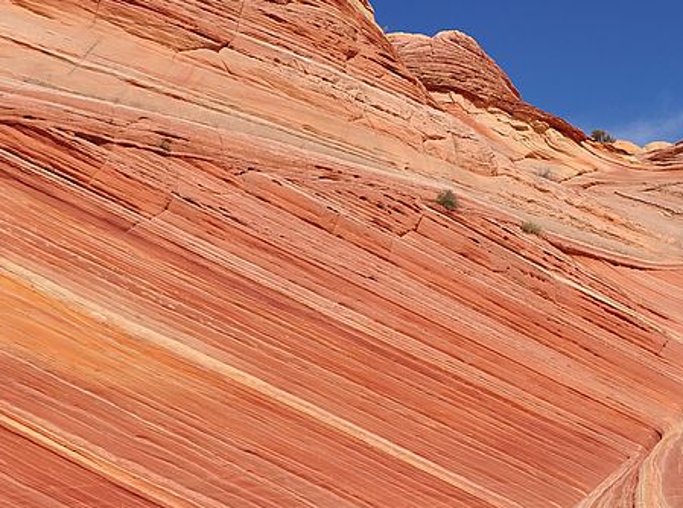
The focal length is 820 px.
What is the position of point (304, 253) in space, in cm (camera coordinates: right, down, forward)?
(-55, -1, 1322)

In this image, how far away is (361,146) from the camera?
667 inches

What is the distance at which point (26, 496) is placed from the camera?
954cm

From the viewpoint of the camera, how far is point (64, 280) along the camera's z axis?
39.0ft

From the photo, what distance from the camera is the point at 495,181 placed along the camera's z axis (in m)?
18.2

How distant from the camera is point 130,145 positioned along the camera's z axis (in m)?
13.8

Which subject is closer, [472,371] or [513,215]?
[472,371]

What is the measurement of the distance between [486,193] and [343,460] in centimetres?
825

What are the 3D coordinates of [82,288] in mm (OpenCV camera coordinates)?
(-3491, 471, 11853)

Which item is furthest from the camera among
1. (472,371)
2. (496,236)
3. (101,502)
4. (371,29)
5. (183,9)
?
(371,29)

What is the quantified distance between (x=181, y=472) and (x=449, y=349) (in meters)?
4.64

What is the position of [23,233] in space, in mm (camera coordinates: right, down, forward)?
(-4432, -290, 12350)

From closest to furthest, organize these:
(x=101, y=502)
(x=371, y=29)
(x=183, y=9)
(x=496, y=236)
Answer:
(x=101, y=502)
(x=496, y=236)
(x=183, y=9)
(x=371, y=29)

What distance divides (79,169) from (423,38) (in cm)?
2860

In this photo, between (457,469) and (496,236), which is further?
(496,236)

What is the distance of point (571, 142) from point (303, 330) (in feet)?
81.3

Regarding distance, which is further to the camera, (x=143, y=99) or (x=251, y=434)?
(x=143, y=99)

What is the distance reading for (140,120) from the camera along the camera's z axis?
14346mm

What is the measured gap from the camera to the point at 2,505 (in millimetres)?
9437

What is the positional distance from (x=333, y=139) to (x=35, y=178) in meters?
5.82

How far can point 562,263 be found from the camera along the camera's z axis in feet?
50.5

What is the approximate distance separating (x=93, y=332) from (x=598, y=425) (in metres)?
7.55

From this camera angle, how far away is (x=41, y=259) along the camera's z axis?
39.7ft
